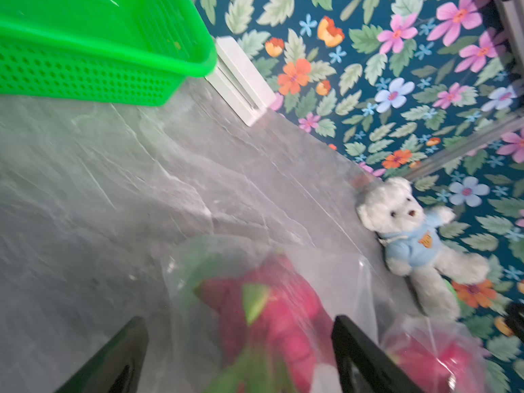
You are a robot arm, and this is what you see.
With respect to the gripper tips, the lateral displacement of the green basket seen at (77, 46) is 138 mm left.
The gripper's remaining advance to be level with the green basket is 159 mm.
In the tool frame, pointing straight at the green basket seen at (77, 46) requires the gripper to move up.
